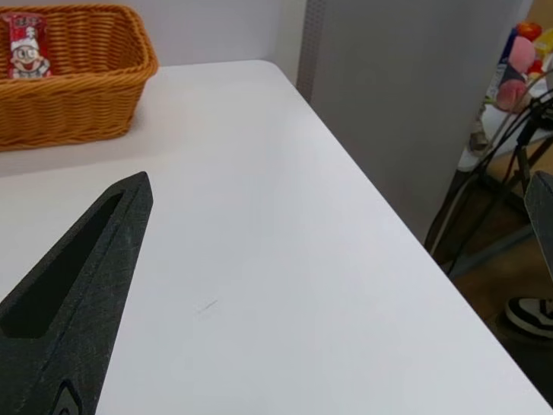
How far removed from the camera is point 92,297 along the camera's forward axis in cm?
8.7

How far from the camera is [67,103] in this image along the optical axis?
1.558 ft

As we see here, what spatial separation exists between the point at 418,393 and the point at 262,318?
4.89 inches

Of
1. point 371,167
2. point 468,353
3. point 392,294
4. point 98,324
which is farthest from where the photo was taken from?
point 371,167

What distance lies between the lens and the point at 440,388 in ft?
1.122

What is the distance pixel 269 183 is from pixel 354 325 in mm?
182

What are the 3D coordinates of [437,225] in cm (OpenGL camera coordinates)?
(36.7, -4.2, -111.1)

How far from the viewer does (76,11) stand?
57.8cm

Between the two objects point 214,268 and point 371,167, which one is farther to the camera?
point 371,167

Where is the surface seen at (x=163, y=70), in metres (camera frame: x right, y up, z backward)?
(-0.151, 0.184, -0.667)

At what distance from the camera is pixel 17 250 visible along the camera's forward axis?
40.8 cm

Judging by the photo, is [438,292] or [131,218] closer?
[131,218]

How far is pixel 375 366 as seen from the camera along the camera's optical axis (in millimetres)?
352

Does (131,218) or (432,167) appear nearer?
(131,218)

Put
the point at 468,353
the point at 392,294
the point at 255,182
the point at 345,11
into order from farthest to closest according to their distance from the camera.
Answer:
the point at 345,11 → the point at 255,182 → the point at 392,294 → the point at 468,353

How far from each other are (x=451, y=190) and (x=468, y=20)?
378mm

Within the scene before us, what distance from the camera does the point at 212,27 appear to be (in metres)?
0.664

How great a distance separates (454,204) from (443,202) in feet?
0.076

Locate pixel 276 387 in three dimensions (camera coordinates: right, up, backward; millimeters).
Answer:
(0, -122, -334)

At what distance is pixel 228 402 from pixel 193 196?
0.211 metres

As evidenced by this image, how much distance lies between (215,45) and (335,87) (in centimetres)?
26.4

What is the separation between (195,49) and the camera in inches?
26.66

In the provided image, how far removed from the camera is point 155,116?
0.577 meters
